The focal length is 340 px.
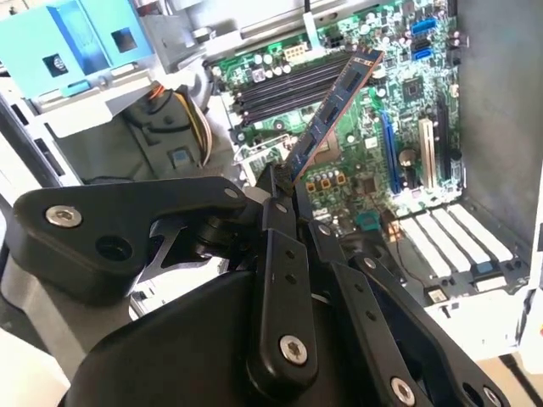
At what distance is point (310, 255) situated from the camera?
0.357 ft

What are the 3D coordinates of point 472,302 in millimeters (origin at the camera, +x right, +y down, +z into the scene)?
(183, 90, 302)

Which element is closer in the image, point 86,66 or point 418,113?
point 86,66

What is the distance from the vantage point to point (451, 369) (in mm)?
79

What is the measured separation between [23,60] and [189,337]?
20.5 cm

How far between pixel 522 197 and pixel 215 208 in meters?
0.33

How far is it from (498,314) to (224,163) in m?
0.51

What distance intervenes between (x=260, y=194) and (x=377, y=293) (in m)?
0.06

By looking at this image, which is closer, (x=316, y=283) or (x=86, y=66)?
(x=316, y=283)

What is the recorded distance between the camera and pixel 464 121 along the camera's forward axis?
1.206 feet

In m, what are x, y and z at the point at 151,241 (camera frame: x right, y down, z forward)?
(-0.032, 0.010, 0.091)

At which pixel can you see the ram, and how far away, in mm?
(333, 109), 152 mm

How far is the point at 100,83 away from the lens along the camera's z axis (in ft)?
0.67

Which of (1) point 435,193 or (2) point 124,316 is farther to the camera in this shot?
(1) point 435,193

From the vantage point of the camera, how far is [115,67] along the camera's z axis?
0.19 metres

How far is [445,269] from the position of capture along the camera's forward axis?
34.4 centimetres

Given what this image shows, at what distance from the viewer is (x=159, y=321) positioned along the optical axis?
0.206 feet

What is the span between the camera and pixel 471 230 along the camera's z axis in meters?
0.38
